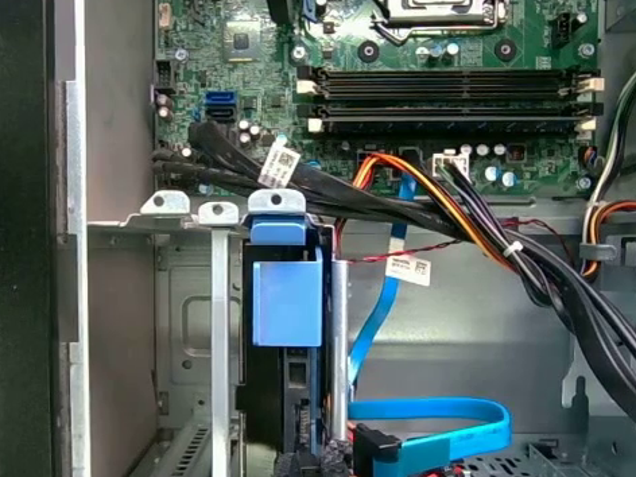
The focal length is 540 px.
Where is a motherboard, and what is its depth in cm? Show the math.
Position in the image: (429, 49)
Edges: (155, 68), (596, 68)
Size in the image = 596 − 155 = 441 px
True size ≈ 24.0 cm
Distance from the camera = focal length × true size / size in the image = 540 × 24.0 / 441 = 29.4 cm
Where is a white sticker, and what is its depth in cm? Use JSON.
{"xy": [410, 268], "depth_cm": 26.0}
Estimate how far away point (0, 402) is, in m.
0.152
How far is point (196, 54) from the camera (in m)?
0.299
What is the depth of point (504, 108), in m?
0.284
